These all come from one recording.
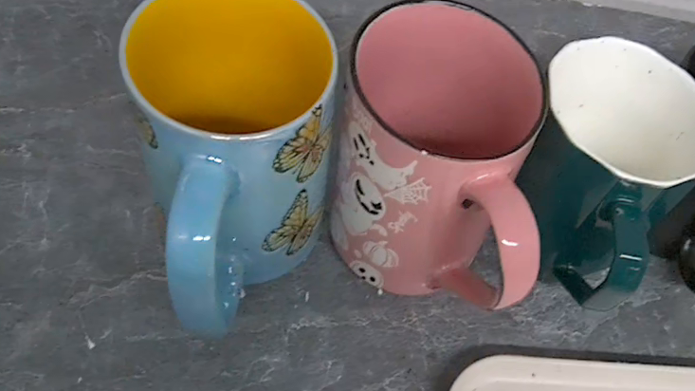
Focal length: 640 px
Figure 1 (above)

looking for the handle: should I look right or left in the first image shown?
Left.
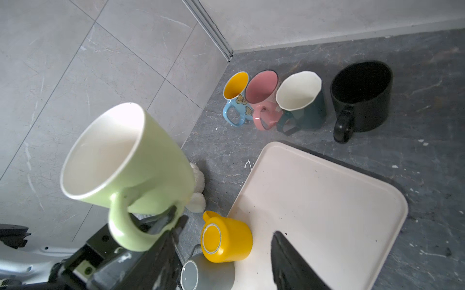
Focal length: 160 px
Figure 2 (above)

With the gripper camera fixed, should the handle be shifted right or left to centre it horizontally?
Left.
